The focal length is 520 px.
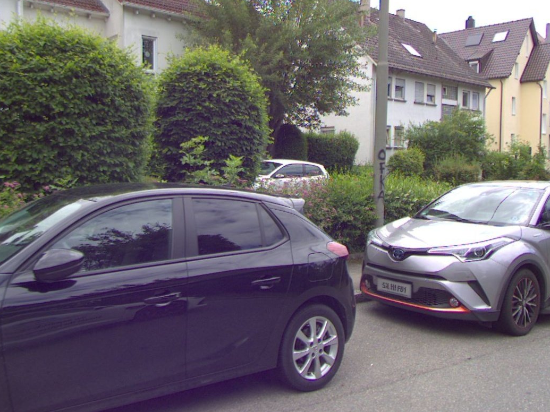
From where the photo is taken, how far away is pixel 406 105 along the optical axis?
110 ft

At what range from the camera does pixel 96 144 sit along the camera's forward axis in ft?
23.1

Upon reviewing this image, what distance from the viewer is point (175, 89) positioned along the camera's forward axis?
30.2 ft

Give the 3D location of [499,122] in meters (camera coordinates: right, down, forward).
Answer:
(18.35, -6.69, 45.32)

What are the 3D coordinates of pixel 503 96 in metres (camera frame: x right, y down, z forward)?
(18.81, -8.82, 45.45)

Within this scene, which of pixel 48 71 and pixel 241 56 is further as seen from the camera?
pixel 241 56

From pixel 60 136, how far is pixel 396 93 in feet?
92.7

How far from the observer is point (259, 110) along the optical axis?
10.1 meters

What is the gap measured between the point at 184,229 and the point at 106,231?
1399 millimetres

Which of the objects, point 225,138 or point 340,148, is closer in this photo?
point 225,138

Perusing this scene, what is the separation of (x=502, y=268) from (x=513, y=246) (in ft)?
0.84

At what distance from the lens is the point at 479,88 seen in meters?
40.2

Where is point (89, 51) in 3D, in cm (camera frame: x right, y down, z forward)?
(-256, -203, 686)

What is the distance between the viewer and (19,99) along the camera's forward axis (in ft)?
21.0

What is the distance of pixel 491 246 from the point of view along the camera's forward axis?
216 inches

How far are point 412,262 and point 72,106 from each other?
4.64m

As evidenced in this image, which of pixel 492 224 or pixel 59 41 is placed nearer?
pixel 492 224

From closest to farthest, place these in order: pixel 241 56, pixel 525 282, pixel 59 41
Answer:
pixel 525 282, pixel 59 41, pixel 241 56

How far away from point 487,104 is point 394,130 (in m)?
16.9

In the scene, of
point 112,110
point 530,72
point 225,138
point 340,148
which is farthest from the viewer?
point 530,72

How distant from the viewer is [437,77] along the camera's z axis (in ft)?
117

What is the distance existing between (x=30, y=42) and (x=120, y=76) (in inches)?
50.2

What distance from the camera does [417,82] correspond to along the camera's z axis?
3435cm
